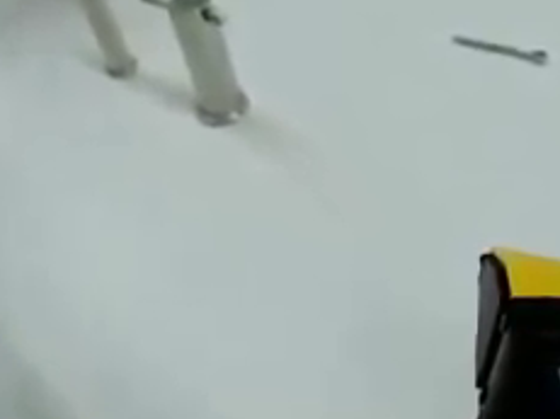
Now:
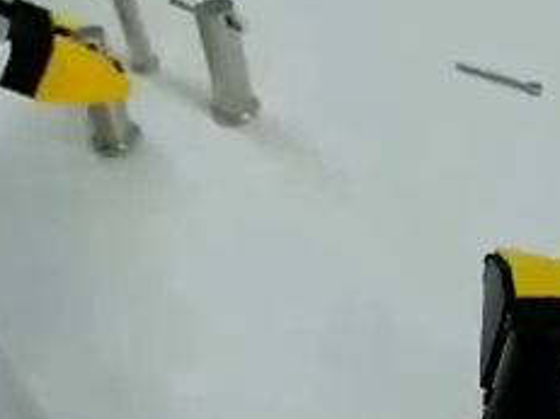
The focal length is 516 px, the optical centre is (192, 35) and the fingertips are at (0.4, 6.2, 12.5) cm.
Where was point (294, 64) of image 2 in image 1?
[279, 53]
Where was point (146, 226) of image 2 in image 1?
[140, 228]
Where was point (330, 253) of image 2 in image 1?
[335, 254]
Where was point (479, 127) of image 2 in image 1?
[479, 104]
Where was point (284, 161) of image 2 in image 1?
[276, 156]
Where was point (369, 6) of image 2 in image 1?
out of view
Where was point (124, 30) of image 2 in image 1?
[96, 33]
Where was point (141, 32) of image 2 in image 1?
[116, 34]
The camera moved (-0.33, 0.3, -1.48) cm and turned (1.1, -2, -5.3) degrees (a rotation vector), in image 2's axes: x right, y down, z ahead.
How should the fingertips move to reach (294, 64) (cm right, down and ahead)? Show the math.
Same point in image 1: (279, 53)
Lens distortion: small
Corrected for the turn = (279, 53) rotated by (-1.1, 2, 5.3) degrees = (295, 72)
Parallax in y = 72 - 64 = 8 px, too small to triangulate
Estimated depth ≈ 30.0 cm
Right of the camera = (x - centre x) * depth / focal length = (294 - 192) * 30.0 / 516 = 5.9 cm
Down from the camera = (y - centre y) * depth / focal length = (64 - 35) * 30.0 / 516 = 1.7 cm
From the fingertips = (right, down, depth) - fingertips = (5.9, 1.7, 30.0) - (0.4, 6.2, 12.5) = (5.5, -4.5, 17.5) cm
Is that point where the fingertips would close? no
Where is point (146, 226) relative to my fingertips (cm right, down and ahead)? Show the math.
Same point in image 1: (140, 228)
Lens distortion: small
Corrected for the turn = (140, 228) rotated by (-1.1, 2, 5.3) degrees = (140, 234)
Parallax in y = 234 - 226 = 8 px, too small to triangulate
Estimated depth ≈ 21.8 cm
Right of the camera ≈ -2.0 cm
Down from the camera ≈ 8.5 cm
From the fingertips = (right, down, depth) - fingertips = (-2.0, 8.5, 21.8) - (0.4, 6.2, 12.5) = (-2.4, 2.3, 9.3) cm
Is that point where the fingertips would close? no
